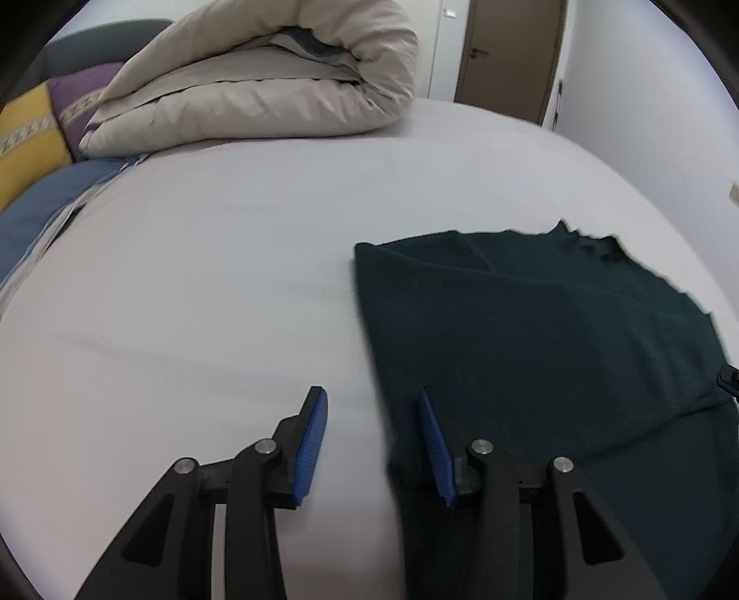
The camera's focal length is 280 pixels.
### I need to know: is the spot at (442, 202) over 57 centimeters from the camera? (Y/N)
N

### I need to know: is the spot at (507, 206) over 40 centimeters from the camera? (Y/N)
N

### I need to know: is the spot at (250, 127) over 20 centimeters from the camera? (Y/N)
Y

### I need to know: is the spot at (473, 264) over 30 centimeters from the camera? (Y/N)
N

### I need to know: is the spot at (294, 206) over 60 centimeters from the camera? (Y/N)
N

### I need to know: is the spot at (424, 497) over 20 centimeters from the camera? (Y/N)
N

